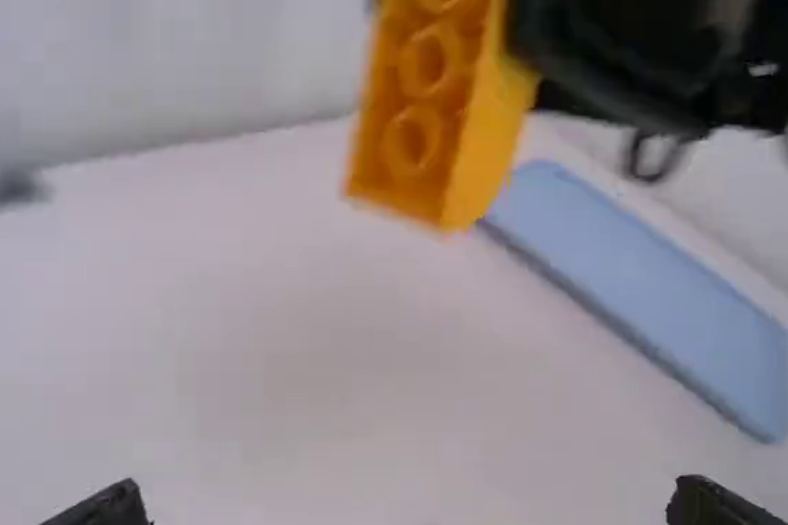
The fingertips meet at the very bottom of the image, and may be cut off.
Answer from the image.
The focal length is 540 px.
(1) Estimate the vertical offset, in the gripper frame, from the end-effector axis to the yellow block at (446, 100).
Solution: Up by 6.2 cm.
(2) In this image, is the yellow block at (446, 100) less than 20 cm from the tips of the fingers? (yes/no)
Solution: Yes.
